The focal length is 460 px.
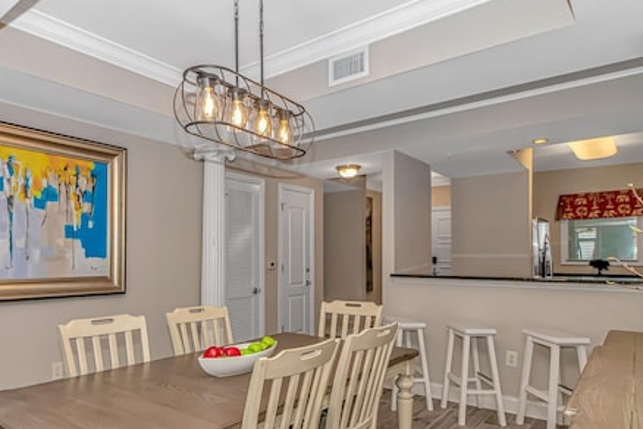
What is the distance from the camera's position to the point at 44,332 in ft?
9.89

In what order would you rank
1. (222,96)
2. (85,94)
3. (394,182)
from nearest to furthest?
(222,96), (85,94), (394,182)

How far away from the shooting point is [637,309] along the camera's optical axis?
337cm

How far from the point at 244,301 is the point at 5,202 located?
8.74 feet

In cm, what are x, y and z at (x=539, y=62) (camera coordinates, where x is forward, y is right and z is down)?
(272, 115, -81)

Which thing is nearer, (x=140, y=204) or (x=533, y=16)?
(x=533, y=16)

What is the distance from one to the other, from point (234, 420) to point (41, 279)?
223cm

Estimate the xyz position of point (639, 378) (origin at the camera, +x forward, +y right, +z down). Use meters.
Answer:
(1.55, 0.99, 0.52)

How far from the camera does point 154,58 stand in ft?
10.2

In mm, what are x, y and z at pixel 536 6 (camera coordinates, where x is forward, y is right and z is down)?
(2394, 994, -966)

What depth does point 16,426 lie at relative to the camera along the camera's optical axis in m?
1.35

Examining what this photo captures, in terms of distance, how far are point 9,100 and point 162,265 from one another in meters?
1.69

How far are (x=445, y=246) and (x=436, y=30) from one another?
5406 mm

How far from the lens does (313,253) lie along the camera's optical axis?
5.96 meters

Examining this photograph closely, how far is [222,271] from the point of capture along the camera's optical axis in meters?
4.16

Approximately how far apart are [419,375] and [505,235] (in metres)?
2.72

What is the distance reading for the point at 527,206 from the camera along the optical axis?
5.94 m

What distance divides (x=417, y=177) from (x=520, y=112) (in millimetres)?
1420

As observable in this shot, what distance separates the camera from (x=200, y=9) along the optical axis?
100 inches

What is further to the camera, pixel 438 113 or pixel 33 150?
pixel 438 113

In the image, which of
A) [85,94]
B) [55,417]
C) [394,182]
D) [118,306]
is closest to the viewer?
[55,417]

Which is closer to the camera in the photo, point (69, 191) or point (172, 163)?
point (69, 191)

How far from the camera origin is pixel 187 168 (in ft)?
13.7
